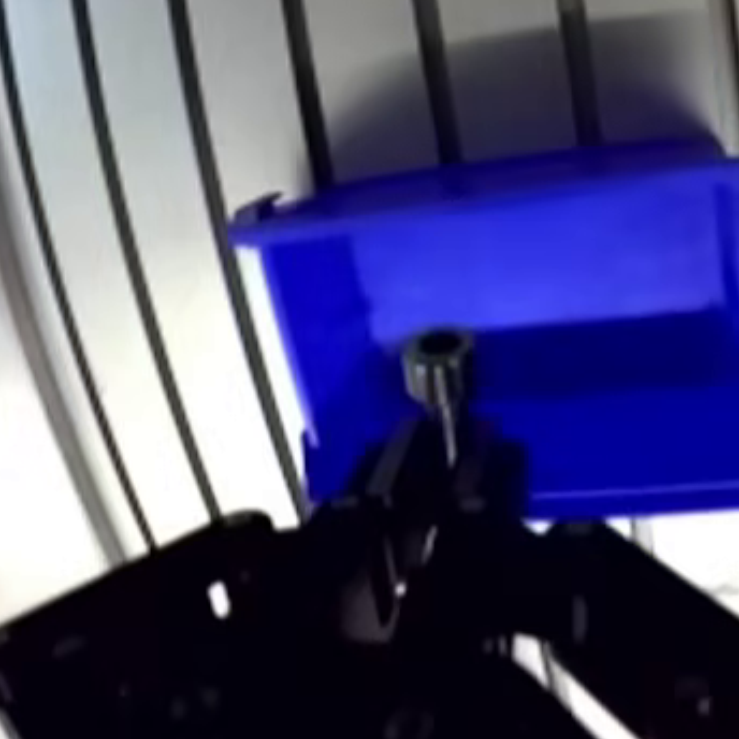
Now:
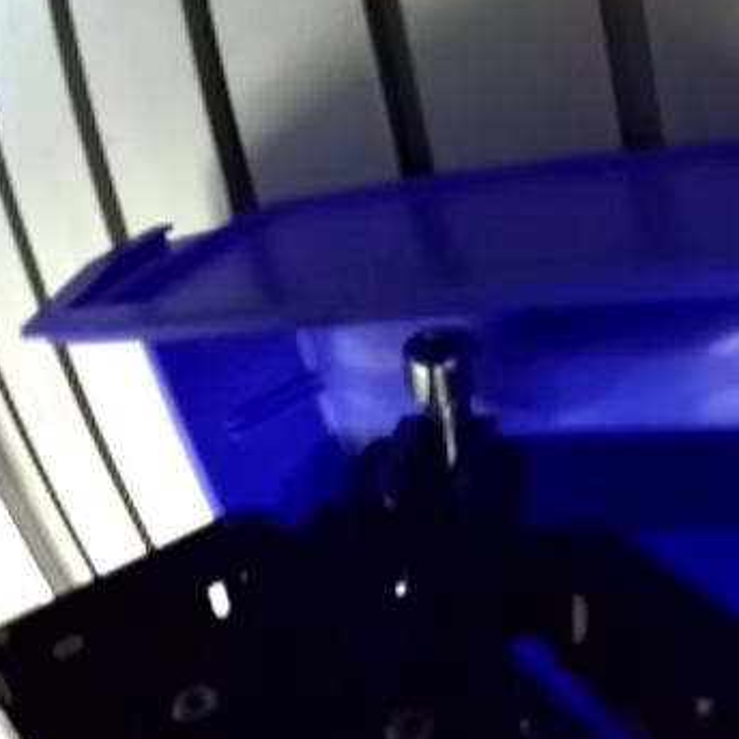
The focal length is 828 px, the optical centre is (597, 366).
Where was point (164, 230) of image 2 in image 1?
[274, 197]
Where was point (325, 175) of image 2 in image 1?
[387, 164]
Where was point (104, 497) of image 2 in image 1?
[161, 428]
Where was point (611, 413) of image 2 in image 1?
[570, 310]
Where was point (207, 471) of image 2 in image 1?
[298, 360]
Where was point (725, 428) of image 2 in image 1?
[641, 315]
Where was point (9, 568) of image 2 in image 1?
[50, 512]
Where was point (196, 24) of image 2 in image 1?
[297, 63]
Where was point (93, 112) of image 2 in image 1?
[201, 121]
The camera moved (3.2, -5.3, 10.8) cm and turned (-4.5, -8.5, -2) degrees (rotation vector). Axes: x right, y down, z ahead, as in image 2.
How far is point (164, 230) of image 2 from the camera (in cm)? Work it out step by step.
In image 1: (274, 197)
Lens distortion: too large to triangulate
Depth ≈ 17.2 cm
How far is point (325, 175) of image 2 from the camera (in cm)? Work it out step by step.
In image 1: (387, 164)
Lens distortion: too large to triangulate
Depth ≈ 17.9 cm
